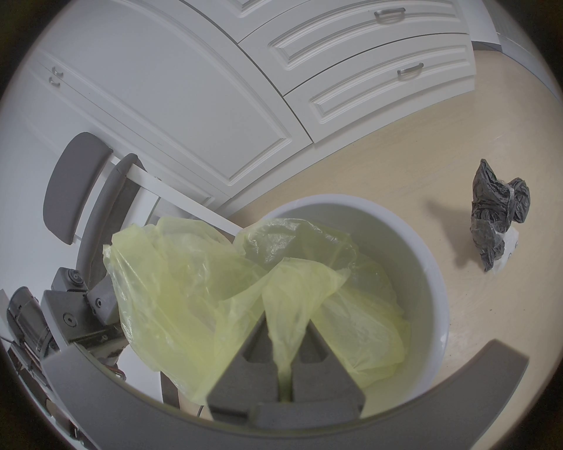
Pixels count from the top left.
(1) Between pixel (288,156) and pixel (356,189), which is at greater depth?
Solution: Pixel (288,156)
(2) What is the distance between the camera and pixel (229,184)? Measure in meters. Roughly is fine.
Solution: 0.57 meters
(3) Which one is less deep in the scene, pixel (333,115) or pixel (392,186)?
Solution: Pixel (392,186)
